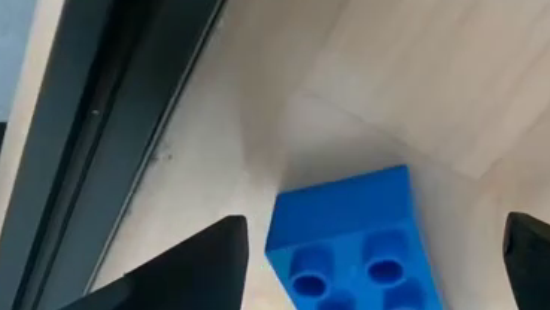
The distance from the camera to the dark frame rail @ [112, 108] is 9.1 cm.
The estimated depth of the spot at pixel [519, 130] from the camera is 9.1 cm.
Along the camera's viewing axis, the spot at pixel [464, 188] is 10.0 cm out.
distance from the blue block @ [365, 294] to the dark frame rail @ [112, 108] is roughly 6.3 cm
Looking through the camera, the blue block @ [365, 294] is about 10.3 cm away.
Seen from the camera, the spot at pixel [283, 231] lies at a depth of 10.1 cm.
